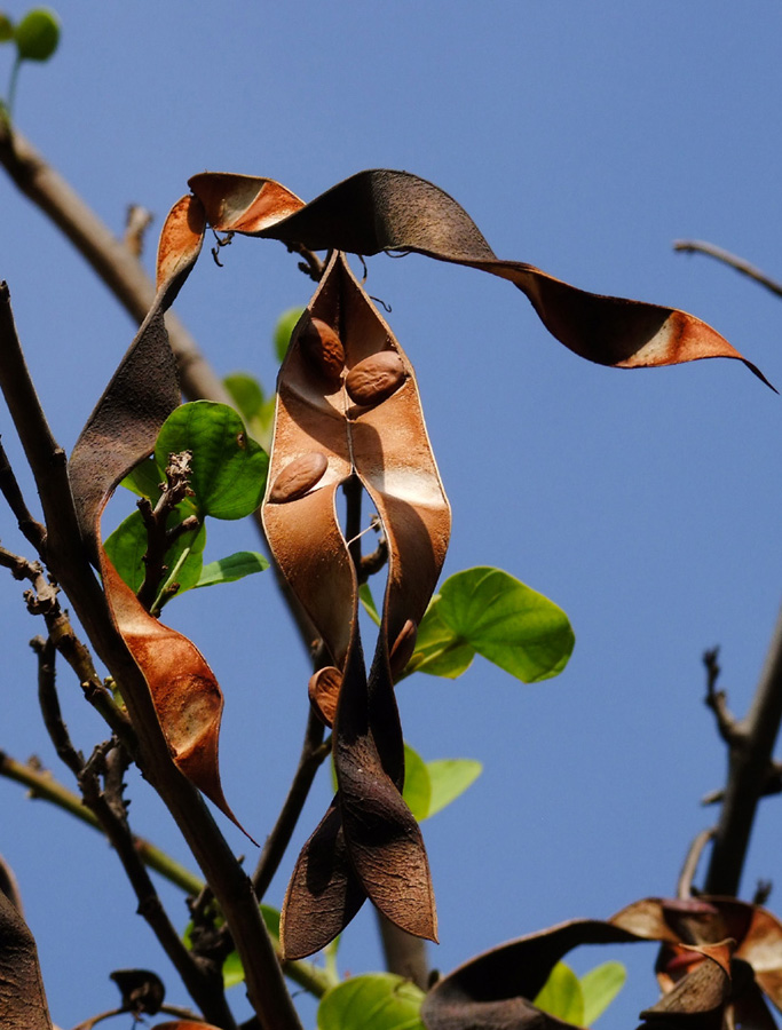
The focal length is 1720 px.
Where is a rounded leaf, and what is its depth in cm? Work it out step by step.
Location: (215, 458)
Endpoints: (181, 406), (252, 510)
Apparent span = √((252 - 181)² + (510 - 406)²) = 126 px
Physical span ≈ 2.4 cm
Distance from the camera = focal length · physical span / apparent span = 1720 · 2.4 / 126 = 32.8 cm
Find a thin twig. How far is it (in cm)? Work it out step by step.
Location: (292, 806)
Endpoints: (258, 897), (322, 723)
Apparent span = √((322 - 258)² + (897 - 723)²) = 185 px
Physical span ≈ 3.5 cm
Distance from the camera = focal length · physical span / apparent span = 1720 · 3.5 / 185 = 32.5 cm
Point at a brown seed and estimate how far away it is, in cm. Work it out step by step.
Location: (323, 349)
Endpoints: (310, 319), (337, 381)
Apparent span = √((337 - 310)² + (381 - 319)²) = 68 px
Physical span ≈ 1.2 cm
Distance from the camera = focal length · physical span / apparent span = 1720 · 1.2 / 68 = 30.4 cm
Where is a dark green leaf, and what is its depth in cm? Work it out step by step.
Location: (507, 623)
Endpoints: (444, 583), (567, 662)
Apparent span = √((567 - 444)² + (662 - 583)²) = 146 px
Physical span ≈ 3.1 cm
Distance from the camera = focal length · physical span / apparent span = 1720 · 3.1 / 146 = 36.5 cm
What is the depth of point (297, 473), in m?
0.28
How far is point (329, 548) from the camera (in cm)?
27.1
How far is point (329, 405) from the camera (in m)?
0.30
